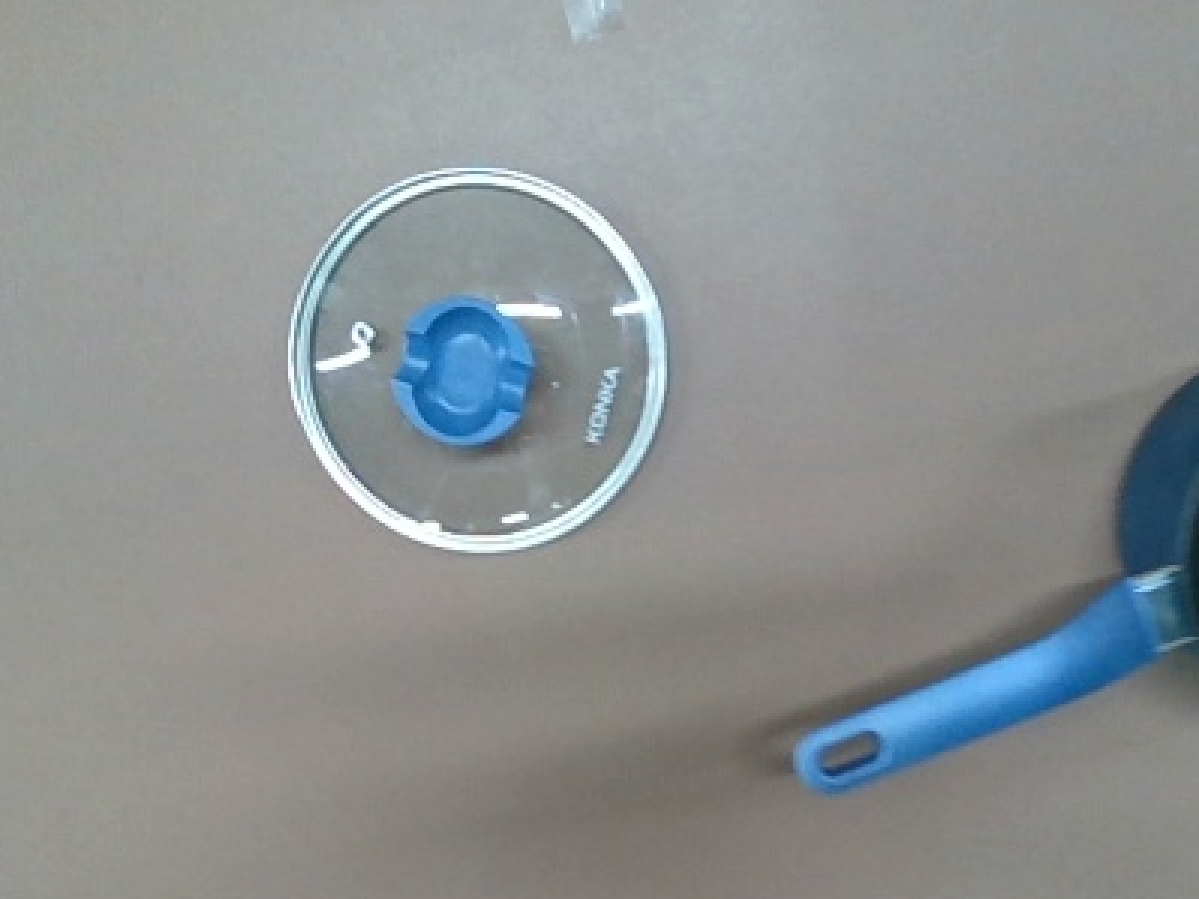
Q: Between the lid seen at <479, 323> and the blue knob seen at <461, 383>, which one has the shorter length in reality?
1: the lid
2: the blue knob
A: 2: the blue knob
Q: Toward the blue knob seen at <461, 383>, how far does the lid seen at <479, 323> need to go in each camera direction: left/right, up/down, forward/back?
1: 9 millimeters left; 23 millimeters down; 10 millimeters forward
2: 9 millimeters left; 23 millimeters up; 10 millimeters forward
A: 1: 9 millimeters left; 23 millimeters down; 10 millimeters forward
